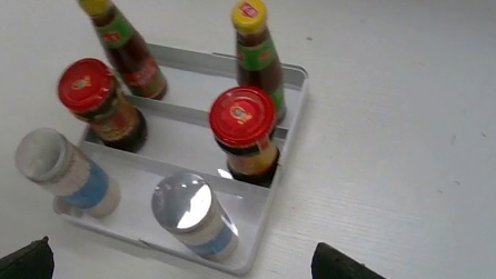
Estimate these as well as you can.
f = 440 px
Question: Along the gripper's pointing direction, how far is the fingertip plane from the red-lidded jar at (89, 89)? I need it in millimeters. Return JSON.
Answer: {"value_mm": 317}

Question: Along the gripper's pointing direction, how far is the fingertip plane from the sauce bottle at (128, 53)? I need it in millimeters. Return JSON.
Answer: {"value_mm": 385}

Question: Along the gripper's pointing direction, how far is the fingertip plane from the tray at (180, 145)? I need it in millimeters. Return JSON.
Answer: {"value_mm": 346}

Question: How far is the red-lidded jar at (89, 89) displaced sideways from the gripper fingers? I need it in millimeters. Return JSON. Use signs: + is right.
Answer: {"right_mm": -117}

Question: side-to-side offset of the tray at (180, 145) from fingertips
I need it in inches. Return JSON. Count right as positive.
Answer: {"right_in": -0.8}

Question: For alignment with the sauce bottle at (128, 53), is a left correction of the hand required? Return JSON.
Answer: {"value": true}

